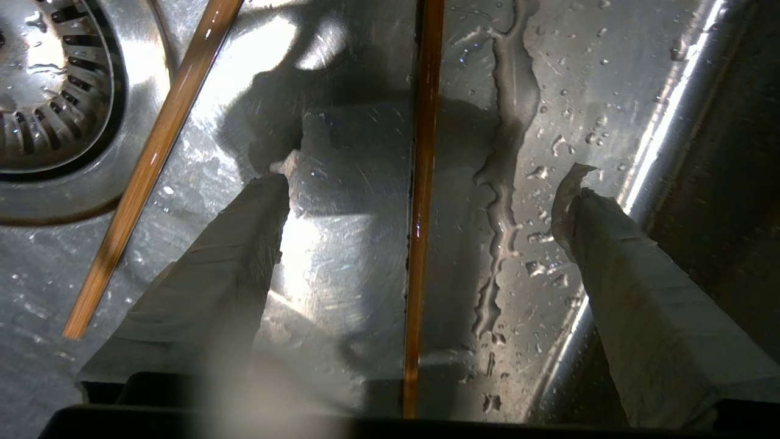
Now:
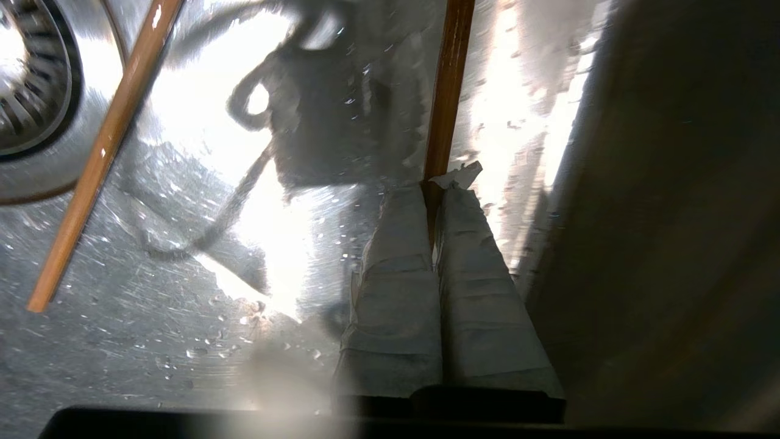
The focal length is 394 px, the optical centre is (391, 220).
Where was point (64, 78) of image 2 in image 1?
[106, 88]
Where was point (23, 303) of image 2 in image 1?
[59, 329]
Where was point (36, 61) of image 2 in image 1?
[75, 69]
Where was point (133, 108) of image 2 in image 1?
[180, 125]
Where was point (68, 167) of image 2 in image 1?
[109, 185]
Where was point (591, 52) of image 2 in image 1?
[697, 56]
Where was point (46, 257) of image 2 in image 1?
[82, 281]
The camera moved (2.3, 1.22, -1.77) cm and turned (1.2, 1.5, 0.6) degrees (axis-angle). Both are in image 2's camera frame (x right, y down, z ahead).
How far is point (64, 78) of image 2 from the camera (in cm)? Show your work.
Same point in image 1: (106, 88)
Lens distortion: small
Without the rotation = (106, 88) rotated by (-1.2, -1.5, -0.6) degrees = (91, 98)
Parallax in x = 91 - 64 = 27 px
Pixels from centre = 91 - 391 = -300 px
Depth = (focal length · move right - pixels from centre · move ahead) / parallax = (394 · 2.3 - (-300) · (-1.77)) / 27 = (906.2 - 531) / 27 = 375.2 / 27 = 13.9 cm
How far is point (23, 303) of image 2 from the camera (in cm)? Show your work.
Same point in image 1: (59, 329)
Lens distortion: small
Without the rotation = (59, 329) rotated by (-1.2, -1.5, -0.6) degrees = (40, 344)
Parallax in y = 344 - 303 = 41 px
Pixels from centre = 344 - 220 = 124 px
Depth = (focal length · move down - pixels from centre · move ahead) / parallax = (394 · 1.22 - 124 · (-1.77)) / 41 = (480.68 - (-219.48)) / 41 = 700.16 / 41 = 17.1 cm
